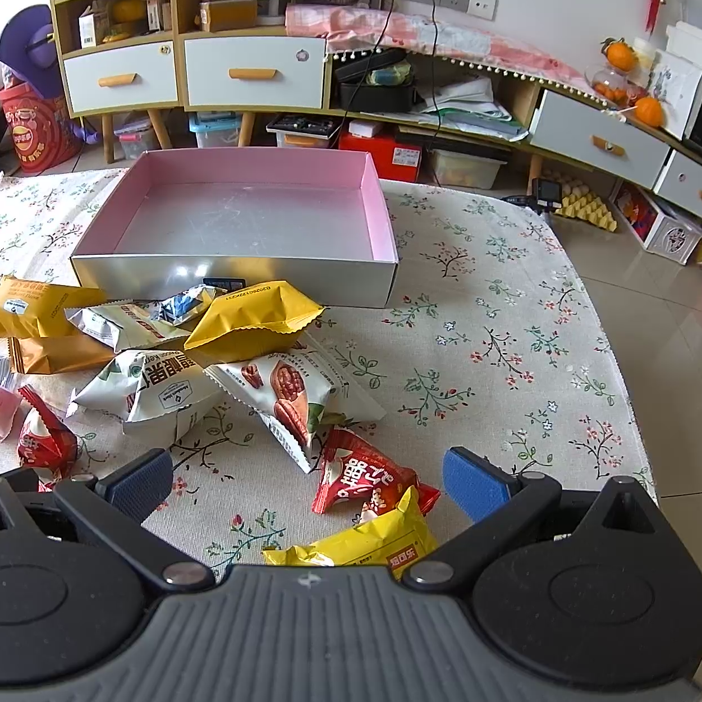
Across the image, toward the flowered cloth @ (486,353), which way does the yellow packet @ (256,320) need to go? Left or right?
A) right B) left
A
The white snack packet @ (156,391): which way does the flowered cloth @ (486,353) have to move to get there, right or left?
A) left B) right
A
Is the yellow packet @ (256,320) wider than what fits between fingers that open to 0.02 meters?
A) Yes B) No
A
